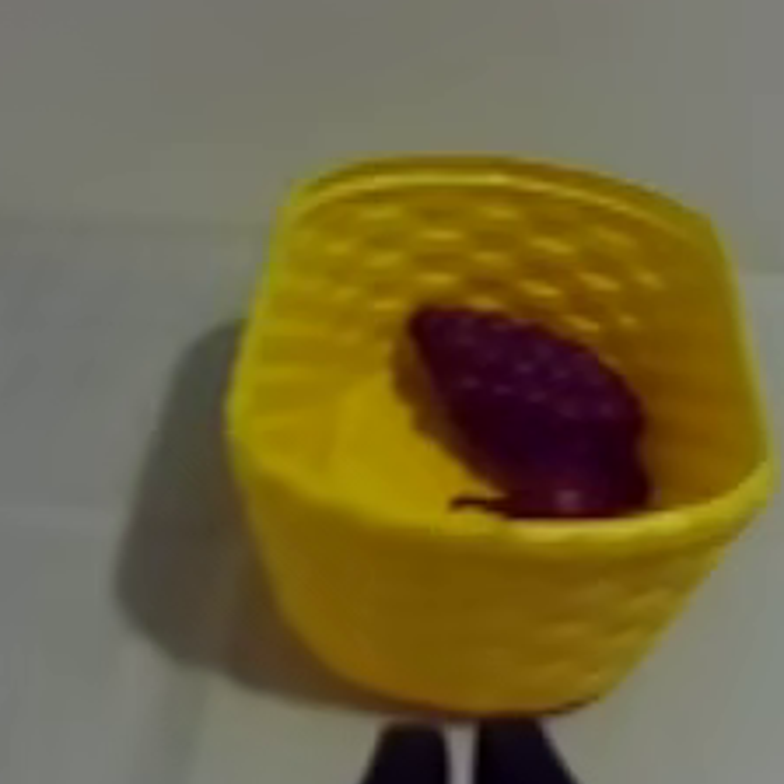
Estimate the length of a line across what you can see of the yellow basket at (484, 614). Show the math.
True size ≈ 19.3 cm
Opposite edges: (229, 435), (764, 435)
Apparent size = 764 − 229 = 535 px
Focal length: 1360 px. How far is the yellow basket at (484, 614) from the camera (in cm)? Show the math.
Depth = focal length × true size / apparent size = 1360 × 19.3 / 535 = 49.1 cm
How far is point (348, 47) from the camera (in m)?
0.702
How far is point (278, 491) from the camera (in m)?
0.442
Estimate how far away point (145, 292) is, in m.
0.707
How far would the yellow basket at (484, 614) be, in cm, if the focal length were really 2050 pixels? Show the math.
Depth = focal length × true size / apparent size = 2050 × 19.3 / 535 = 74.0 cm
